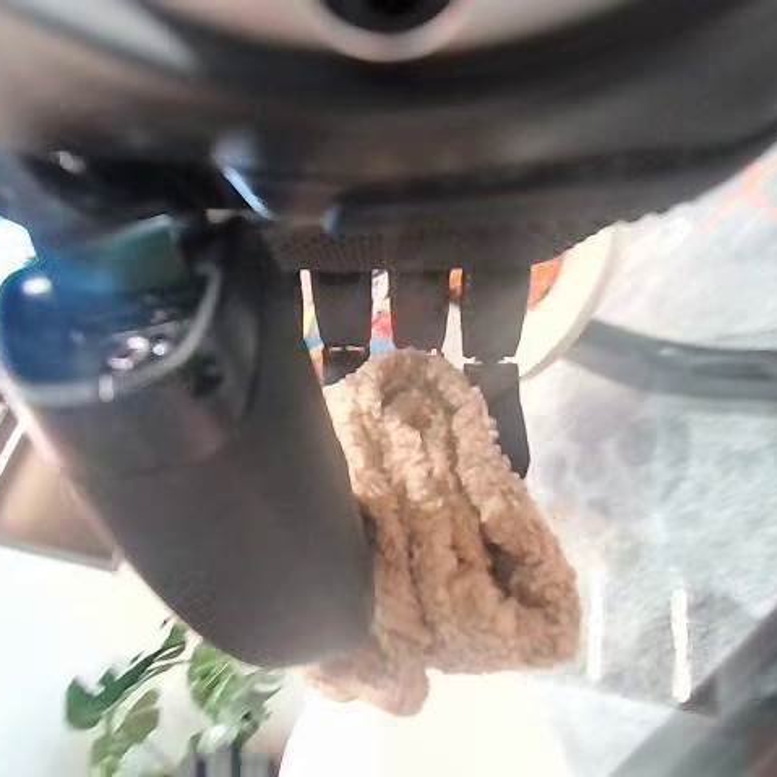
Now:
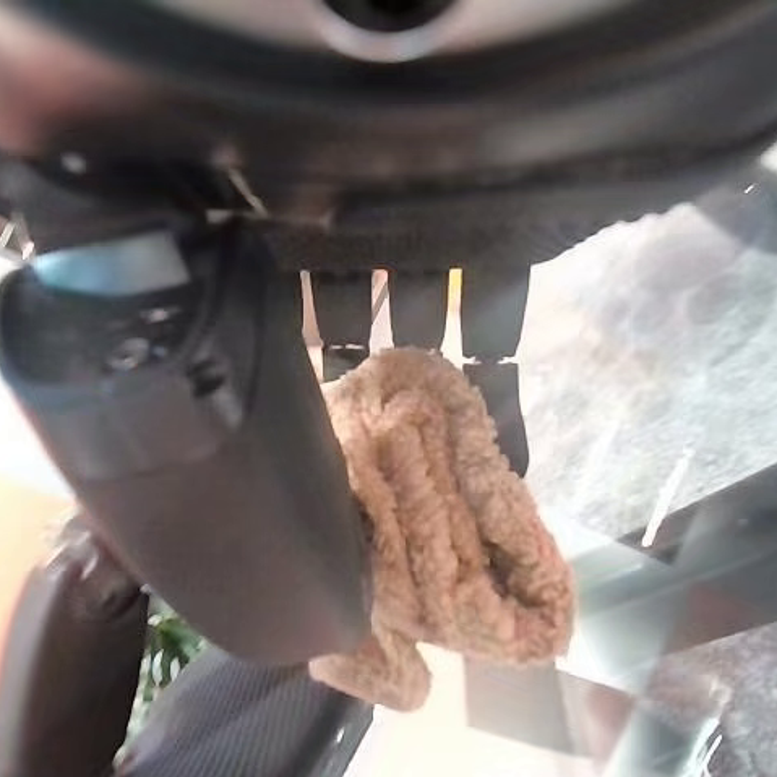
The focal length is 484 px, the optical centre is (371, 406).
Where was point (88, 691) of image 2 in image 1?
out of view
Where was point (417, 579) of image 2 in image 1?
moved
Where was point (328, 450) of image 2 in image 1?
on the gripper
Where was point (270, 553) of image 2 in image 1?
on the gripper
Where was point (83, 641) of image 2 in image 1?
out of view
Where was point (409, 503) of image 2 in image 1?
moved
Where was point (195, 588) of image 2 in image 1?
on the gripper
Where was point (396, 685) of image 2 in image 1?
moved
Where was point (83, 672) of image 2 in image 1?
out of view
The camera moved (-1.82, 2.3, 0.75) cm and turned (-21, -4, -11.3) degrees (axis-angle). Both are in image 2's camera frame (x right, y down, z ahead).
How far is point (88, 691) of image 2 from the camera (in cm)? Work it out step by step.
In image 1: out of view, so can't triangulate
Estimated depth ≈ 13.9 cm
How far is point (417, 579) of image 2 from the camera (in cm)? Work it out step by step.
In image 1: it moved, so can't triangulate
Estimated depth ≈ 8.6 cm
